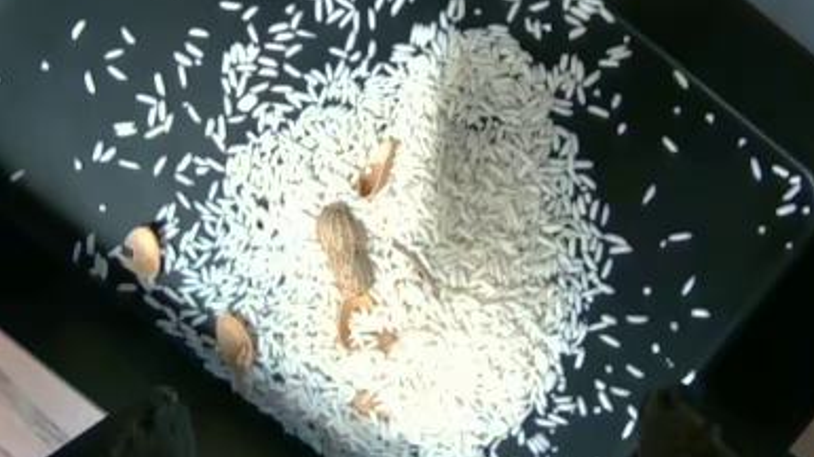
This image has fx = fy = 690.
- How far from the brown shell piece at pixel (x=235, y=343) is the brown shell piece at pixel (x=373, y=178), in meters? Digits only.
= 0.067
